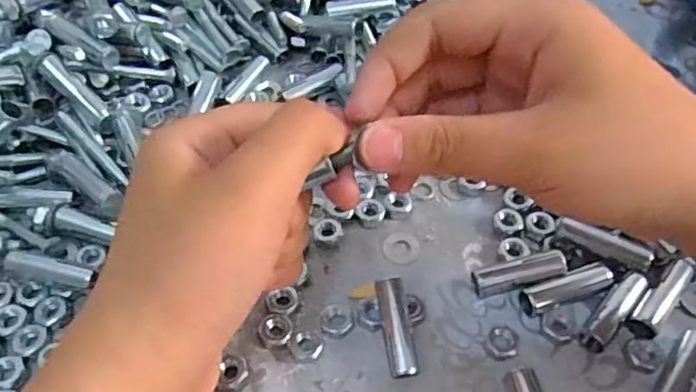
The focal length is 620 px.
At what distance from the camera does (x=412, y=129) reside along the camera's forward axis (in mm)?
193

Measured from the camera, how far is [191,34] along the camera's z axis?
1.164 ft

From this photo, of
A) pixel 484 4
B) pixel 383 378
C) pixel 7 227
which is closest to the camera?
pixel 484 4

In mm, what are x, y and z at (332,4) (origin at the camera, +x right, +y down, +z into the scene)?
(-9, -109, 354)

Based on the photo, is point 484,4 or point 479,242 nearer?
point 484,4

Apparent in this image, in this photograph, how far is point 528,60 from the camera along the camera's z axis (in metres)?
0.19

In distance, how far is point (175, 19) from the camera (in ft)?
1.16

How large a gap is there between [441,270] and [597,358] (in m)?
0.07

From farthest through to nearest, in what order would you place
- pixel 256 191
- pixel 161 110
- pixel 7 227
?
pixel 161 110 > pixel 7 227 > pixel 256 191

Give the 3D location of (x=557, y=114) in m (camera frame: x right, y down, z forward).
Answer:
(0.061, -0.024, 0.183)

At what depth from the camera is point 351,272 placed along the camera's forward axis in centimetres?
27.5

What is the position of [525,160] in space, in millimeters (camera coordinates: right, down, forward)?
(53, -11, 186)

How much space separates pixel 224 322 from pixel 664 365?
6.98 inches

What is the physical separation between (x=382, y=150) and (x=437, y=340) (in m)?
0.10

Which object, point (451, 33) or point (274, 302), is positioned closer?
point (451, 33)

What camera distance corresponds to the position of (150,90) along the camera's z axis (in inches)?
13.35

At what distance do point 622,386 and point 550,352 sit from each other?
2.9 cm

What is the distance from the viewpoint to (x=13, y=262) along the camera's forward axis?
262 mm

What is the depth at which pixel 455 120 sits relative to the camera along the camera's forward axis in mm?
191

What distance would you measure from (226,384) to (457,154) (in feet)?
0.41

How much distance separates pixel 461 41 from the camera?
197mm

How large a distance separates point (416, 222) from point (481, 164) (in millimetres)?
103
